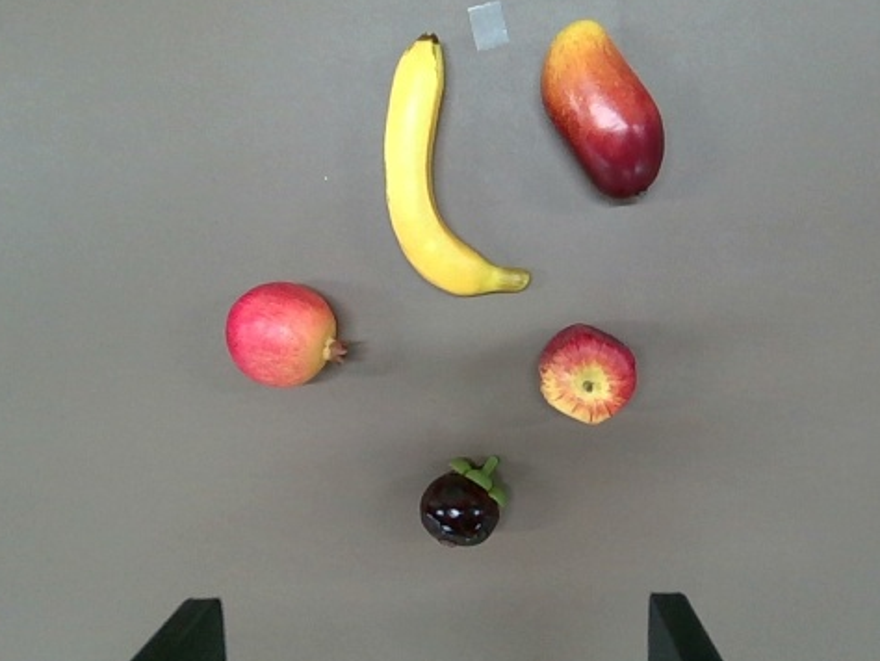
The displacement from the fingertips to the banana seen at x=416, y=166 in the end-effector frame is 4.1 cm left, 15.6 cm up and 36.7 cm forward.
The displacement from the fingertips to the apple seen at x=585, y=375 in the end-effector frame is 7.9 cm right, 0.7 cm up and 34.4 cm forward.
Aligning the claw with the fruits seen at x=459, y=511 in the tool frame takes 1.1 cm left and 9.9 cm down.
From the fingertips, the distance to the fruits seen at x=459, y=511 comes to 38.3 cm.
